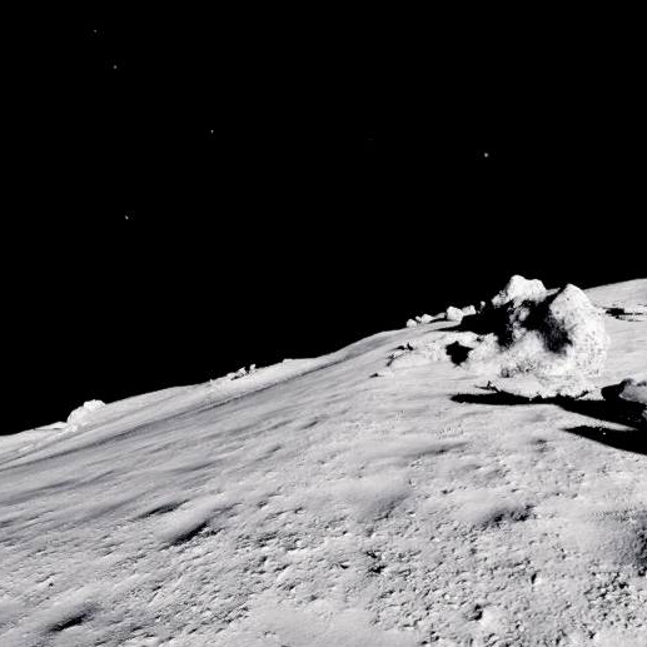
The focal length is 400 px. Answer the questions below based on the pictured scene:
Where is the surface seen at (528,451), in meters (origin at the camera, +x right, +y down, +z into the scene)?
(2.69, 1.70, 5.58)

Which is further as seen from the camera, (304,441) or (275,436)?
(275,436)

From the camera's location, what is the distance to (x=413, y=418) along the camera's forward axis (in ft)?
26.4

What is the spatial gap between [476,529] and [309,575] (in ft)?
5.16

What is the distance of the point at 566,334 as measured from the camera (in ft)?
36.9

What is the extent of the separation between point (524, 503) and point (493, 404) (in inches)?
182

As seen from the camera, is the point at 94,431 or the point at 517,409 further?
the point at 94,431

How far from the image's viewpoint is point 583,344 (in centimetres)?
1092

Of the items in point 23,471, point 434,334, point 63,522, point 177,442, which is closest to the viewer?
point 63,522

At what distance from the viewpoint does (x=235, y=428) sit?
10.0m

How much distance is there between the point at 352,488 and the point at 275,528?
1.15 m

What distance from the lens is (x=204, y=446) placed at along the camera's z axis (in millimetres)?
8872

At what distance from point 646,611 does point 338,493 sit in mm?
2915

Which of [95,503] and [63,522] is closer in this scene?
[63,522]

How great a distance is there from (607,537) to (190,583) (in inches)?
138

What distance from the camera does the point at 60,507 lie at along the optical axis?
6.43 metres

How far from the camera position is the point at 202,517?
4.82m

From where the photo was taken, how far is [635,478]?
4444mm

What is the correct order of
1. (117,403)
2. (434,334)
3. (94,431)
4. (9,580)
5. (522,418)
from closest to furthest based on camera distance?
(9,580) < (522,418) < (434,334) < (94,431) < (117,403)

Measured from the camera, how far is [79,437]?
136 ft

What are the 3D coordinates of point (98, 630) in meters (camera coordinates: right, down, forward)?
(-1.76, 2.40, 3.07)

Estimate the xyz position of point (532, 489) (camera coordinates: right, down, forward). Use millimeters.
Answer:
(2201, 1782, 4496)

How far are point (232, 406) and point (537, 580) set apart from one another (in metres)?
13.8
